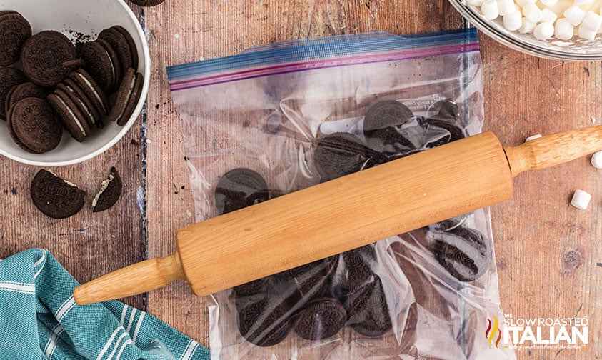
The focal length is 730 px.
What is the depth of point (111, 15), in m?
0.605
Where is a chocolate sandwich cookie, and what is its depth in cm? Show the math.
Pixel: (340, 156)
Endpoints: (313, 161), (368, 151)
Apparent size = sqrt((368 - 313)^2 + (161 - 151)^2) = 56 px
Actual size ≈ 4.5 cm
Distance = focal length * actual size / apparent size = 730 * 4.5 / 56 = 58.7 cm
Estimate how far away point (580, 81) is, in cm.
63.6
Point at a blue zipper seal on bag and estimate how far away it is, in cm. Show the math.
Pixel: (319, 56)
Endpoints: (167, 75), (475, 36)
Apparent size = sqrt((475 - 167)^2 + (75 - 36)^2) = 310 px
Actual size ≈ 26.7 cm
Distance = focal length * actual size / apparent size = 730 * 26.7 / 310 = 62.9 cm
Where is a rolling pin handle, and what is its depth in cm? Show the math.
Pixel: (131, 281)
Endpoints: (74, 298), (180, 265)
Apparent size = sqrt((180 - 74)^2 + (298 - 265)^2) = 111 px
Actual size ≈ 8.4 cm
Distance = focal length * actual size / apparent size = 730 * 8.4 / 111 = 55.2 cm
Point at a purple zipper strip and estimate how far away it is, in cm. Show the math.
Pixel: (321, 64)
Endpoints: (169, 86), (478, 45)
Apparent size = sqrt((478 - 169)^2 + (86 - 45)^2) = 312 px
Actual size ≈ 26.7 cm
Distance = focal length * actual size / apparent size = 730 * 26.7 / 312 = 62.5 cm
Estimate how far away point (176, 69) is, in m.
0.626
